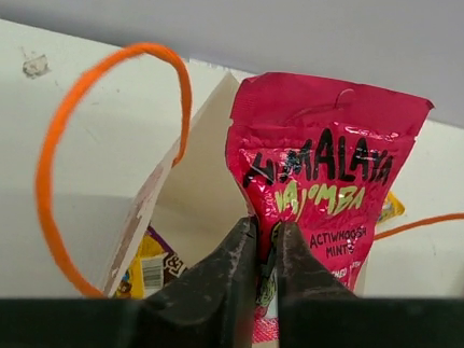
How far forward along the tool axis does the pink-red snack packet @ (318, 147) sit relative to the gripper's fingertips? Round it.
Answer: 2 cm.
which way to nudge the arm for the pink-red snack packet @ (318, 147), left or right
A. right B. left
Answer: A. right
